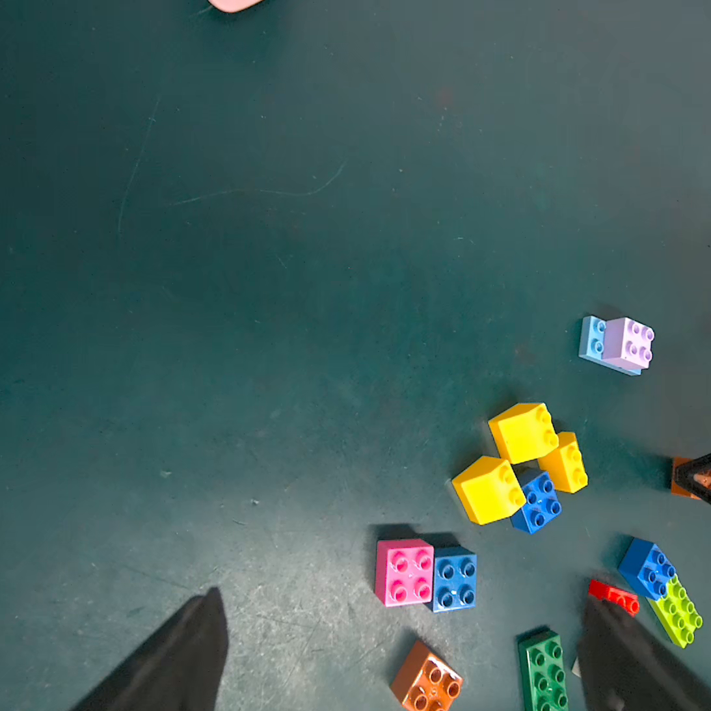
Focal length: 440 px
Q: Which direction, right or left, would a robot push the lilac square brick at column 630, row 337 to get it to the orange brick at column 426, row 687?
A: left
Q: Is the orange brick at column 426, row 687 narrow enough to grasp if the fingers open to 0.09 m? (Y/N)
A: Y
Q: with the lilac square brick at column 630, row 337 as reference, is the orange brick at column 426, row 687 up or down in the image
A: down
